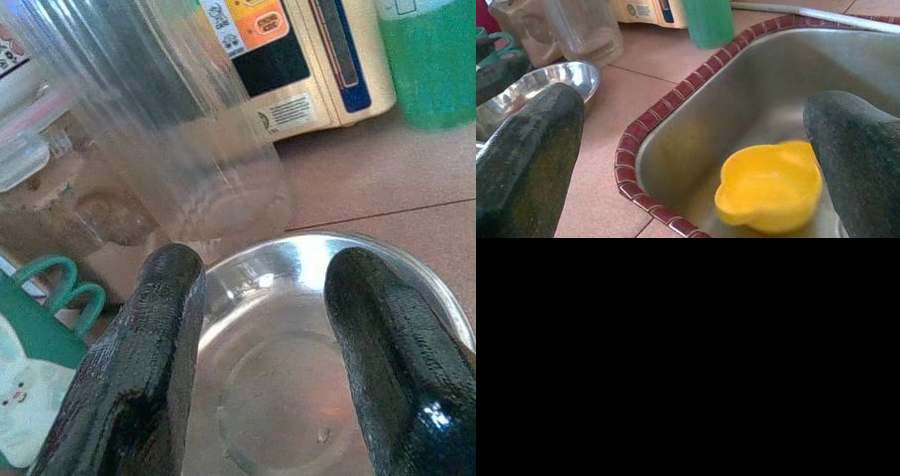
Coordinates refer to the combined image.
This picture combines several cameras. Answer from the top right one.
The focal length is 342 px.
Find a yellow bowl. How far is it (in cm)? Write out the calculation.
Position in the image: (769, 187)
Edges: (762, 145), (773, 234)
Size in the image = √((773 − 762)² + (234 − 145)²) = 90 px
Physical size ≈ 10.3 cm
Distance = focal length × physical size ÷ size in the image = 342 × 10.3 ÷ 90 = 39.1 cm
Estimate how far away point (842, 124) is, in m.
0.08
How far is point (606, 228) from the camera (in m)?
0.25
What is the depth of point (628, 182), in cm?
28.4
